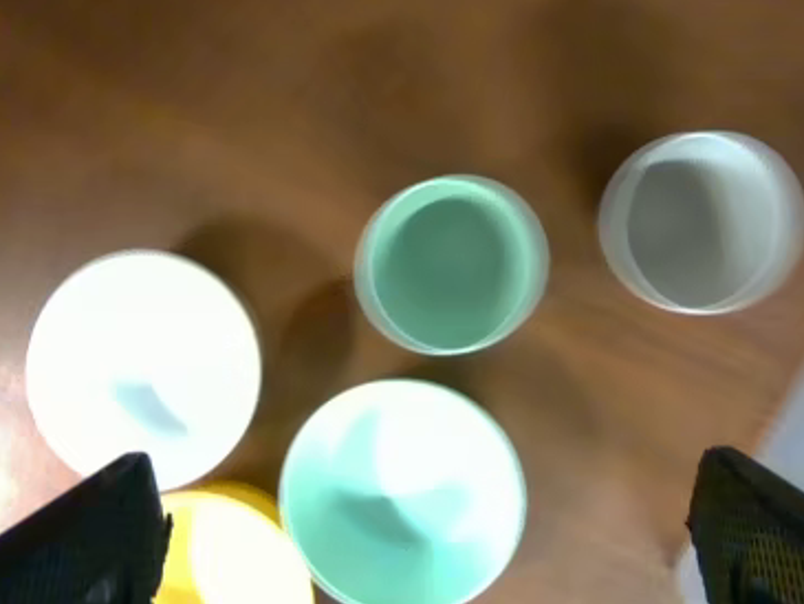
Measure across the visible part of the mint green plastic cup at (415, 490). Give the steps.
Real size ≈ 12.0 cm
Opposite edges: (299, 549), (510, 444)
Size in the image = √((510 − 299)² + (549 − 444)²) = 236 px
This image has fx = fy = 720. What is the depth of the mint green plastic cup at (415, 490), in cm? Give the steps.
Distance = focal length × real size ÷ size in the image = 720 × 12.0 ÷ 236 = 36.6 cm
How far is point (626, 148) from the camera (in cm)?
38.6
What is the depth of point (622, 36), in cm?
38.5
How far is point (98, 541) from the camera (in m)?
0.077
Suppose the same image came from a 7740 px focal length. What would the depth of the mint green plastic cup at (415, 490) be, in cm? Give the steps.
Distance = focal length × real size ÷ size in the image = 7740 × 12.0 ÷ 236 = 393.6 cm
